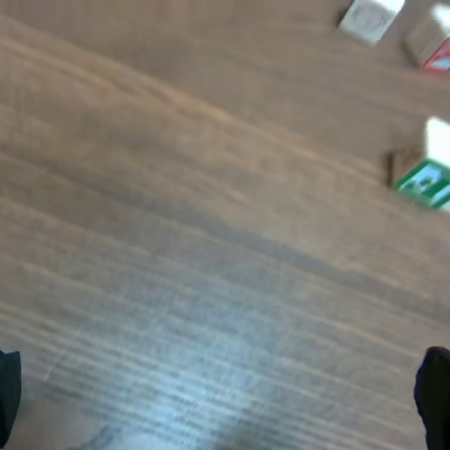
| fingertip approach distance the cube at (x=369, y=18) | 24.5 centimeters. |
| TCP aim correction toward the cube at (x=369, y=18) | Right: 11.6 centimeters, then up: 7.9 centimeters. |
